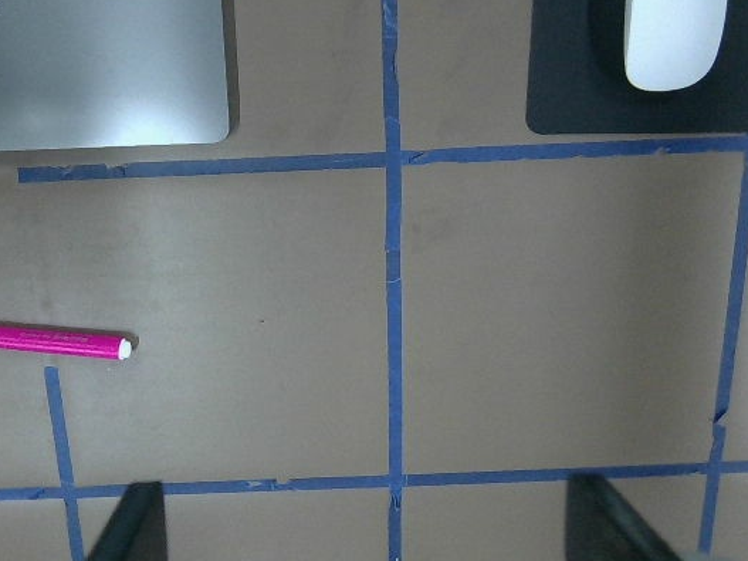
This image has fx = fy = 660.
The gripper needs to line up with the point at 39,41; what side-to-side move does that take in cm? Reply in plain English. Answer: For the point at 39,41: 18.4 centimetres left.
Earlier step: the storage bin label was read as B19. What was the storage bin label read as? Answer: The storage bin label was read as B19.
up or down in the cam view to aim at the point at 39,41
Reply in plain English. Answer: In the picture, up.
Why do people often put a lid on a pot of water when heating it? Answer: A lid keeps the heat in, so the water boils sooner.
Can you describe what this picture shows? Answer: A pale surface marked with blue tape is seen from above, with a bright pink pen or marker at the left, a silver panel at the top left, and a white rounded object on a black mat at the top right.
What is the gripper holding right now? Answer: Nothing
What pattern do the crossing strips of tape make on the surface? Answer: Grid
